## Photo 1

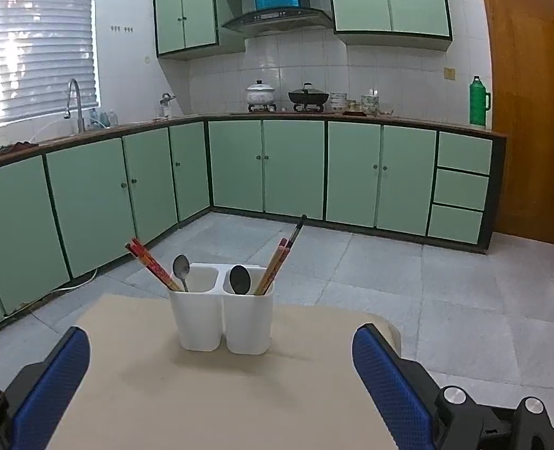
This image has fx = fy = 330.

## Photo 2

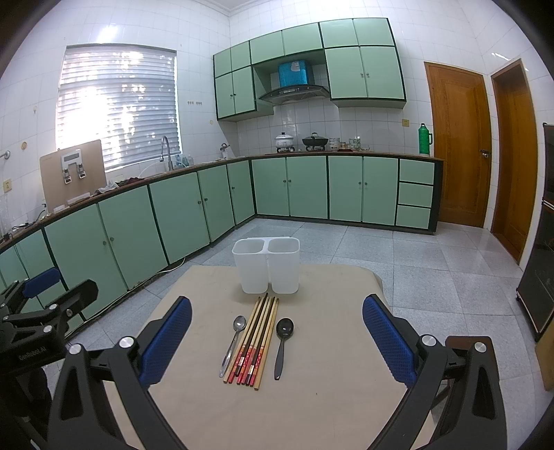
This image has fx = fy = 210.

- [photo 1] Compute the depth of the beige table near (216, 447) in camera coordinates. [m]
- Measured from the camera, the beige table near (216, 447) is 0.32 m away.
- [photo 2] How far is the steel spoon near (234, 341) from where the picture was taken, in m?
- From where the picture was taken, the steel spoon near (234, 341) is about 0.37 m away.
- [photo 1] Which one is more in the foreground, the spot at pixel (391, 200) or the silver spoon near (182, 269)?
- The nearer to the camera, of the spot at pixel (391, 200) and the silver spoon near (182, 269), is the silver spoon near (182, 269).
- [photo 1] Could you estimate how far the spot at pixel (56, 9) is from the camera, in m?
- Seen from the camera, the spot at pixel (56, 9) lies at a depth of 1.47 m.
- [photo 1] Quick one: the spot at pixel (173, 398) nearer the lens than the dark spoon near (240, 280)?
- Yes.
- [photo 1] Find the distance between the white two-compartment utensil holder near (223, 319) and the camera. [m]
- Measured from the camera, the white two-compartment utensil holder near (223, 319) is 0.46 m away.
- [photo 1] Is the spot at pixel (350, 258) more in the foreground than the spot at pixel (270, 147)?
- Yes.
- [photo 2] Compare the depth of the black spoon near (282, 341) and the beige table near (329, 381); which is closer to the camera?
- Of the black spoon near (282, 341) and the beige table near (329, 381), nearest the camera position is the beige table.
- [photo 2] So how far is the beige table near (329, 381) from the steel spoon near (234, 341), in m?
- Going straight from the beige table near (329, 381) to the steel spoon near (234, 341) covers 0.20 m.
